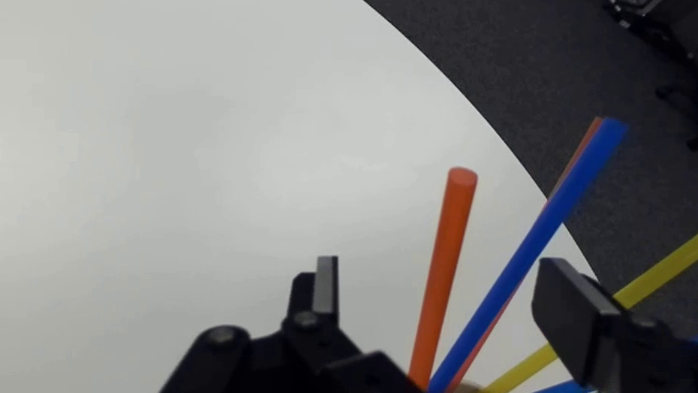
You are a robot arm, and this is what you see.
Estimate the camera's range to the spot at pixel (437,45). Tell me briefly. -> Close to 205.8cm.
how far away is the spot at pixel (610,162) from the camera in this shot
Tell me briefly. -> Roughly 218.2cm from the viewpoint.
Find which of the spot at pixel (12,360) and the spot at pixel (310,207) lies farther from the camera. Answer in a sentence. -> It would be the spot at pixel (310,207).
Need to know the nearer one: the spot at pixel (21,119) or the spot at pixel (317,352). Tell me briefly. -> The spot at pixel (317,352).
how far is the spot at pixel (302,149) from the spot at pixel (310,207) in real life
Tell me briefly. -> About 5.7cm apart.
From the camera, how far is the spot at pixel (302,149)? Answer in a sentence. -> It's about 42.7cm away.
